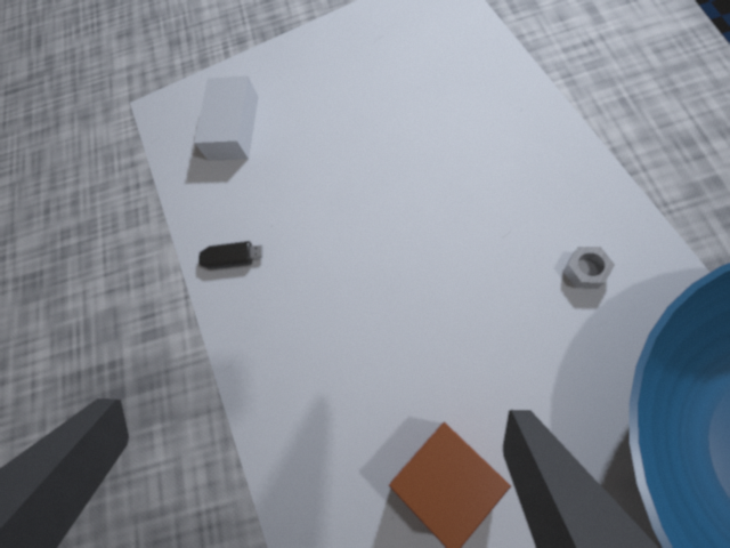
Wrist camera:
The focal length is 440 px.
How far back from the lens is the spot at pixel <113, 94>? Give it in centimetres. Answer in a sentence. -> The camera sees the spot at pixel <113, 94> at a depth of 32 centimeters.
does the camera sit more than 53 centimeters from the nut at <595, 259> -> no
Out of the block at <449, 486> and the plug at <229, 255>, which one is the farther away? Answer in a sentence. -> Comparing the block at <449, 486> with the plug at <229, 255>, the object at greater depth is the plug.
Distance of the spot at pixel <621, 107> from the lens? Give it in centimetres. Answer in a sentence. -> The depth at the spot at pixel <621, 107> is 26 centimeters.
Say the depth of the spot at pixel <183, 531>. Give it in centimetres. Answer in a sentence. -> The camera sees the spot at pixel <183, 531> at a depth of 21 centimeters.
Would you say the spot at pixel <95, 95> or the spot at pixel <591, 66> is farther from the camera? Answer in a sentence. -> Depth comparison of the spot at pixel <95, 95> and the spot at pixel <591, 66>: the farther is the spot at pixel <95, 95>.
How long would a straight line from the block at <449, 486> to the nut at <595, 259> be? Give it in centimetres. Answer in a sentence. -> Measured in 3D, the distance from the block at <449, 486> to the nut at <595, 259> is 14 centimeters.
